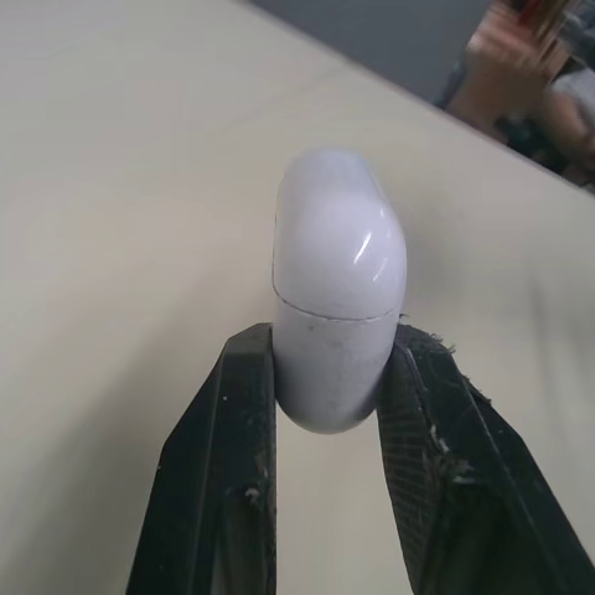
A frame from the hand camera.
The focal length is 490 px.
Q1. How wide is the case, so I know how far to open the claw? No need to be exact.
A1. 2 centimetres

